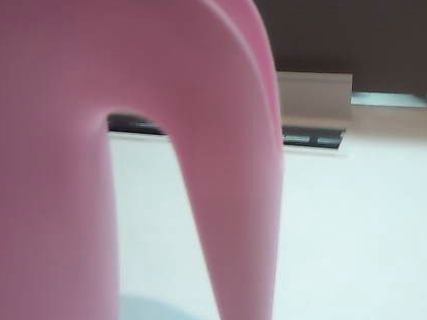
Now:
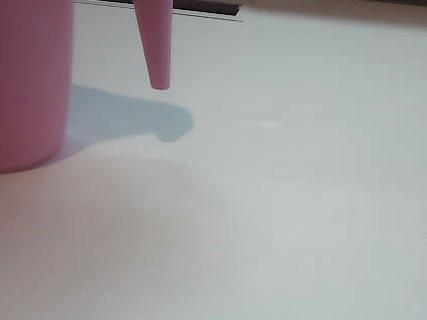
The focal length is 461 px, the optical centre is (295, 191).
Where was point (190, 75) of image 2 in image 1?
[282, 254]
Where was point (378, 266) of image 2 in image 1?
out of view
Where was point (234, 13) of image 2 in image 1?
[336, 146]
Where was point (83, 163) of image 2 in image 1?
out of view
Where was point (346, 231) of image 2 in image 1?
out of view
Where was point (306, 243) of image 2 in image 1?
out of view
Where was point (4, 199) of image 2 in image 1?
out of view
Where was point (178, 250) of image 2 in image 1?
out of view
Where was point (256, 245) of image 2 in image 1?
out of view
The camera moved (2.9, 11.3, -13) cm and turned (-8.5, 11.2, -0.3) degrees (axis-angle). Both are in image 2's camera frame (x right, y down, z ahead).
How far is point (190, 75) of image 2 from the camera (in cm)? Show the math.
Same point in image 1: (282, 254)
Lens distortion: small
With the camera's turn undone = (282, 254) rotated by (8.5, -11.2, 0.3) degrees = (190, 185)
Disparity in y = 185 - 75 = 110 px
Pixels from centre = 185 - 191 = -6 px
Depth = (focal length × move down - pixels from centre × move ahead) / disparity = (461 × 11.3 - (-6) × (-13)) / 110 = (5209.3 - 78) / 110 = 5131.3 / 110 = 46.6 cm
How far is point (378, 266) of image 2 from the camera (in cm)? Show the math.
Same point in image 1: out of view, so can't triangulate
Estimated depth ≈ 28.0 cm
